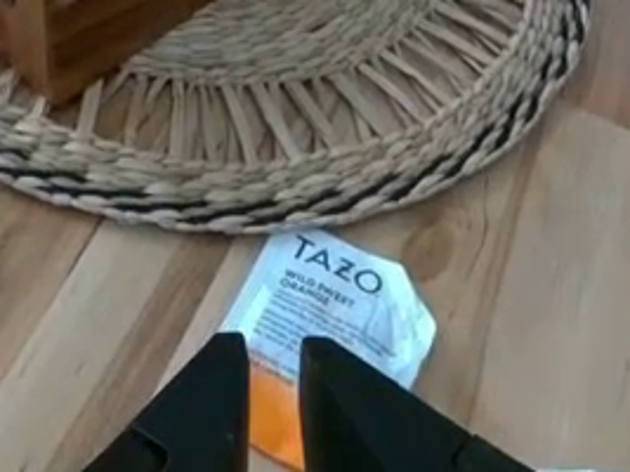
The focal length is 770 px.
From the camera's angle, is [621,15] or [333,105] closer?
[333,105]

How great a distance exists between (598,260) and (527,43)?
10.6 centimetres

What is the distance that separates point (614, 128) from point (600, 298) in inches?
3.39

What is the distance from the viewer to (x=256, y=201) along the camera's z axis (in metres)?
0.280

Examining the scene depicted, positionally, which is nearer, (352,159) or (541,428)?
(541,428)

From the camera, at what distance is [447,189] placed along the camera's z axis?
31.0 cm

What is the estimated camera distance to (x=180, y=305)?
0.844 feet

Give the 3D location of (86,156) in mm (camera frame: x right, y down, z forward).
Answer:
(-84, -29, 272)

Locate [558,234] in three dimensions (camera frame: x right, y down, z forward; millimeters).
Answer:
(93, 0, 311)

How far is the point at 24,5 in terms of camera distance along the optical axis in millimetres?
250

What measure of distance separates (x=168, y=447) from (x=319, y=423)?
27 millimetres

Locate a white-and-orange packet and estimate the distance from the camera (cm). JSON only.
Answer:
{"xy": [326, 312], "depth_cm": 26.8}

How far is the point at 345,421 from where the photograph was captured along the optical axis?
0.082 metres

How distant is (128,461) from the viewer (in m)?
0.066

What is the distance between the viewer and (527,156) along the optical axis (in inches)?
12.91

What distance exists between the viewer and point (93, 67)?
28.3cm

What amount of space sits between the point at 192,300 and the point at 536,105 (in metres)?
0.175

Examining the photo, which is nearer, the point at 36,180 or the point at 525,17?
the point at 36,180
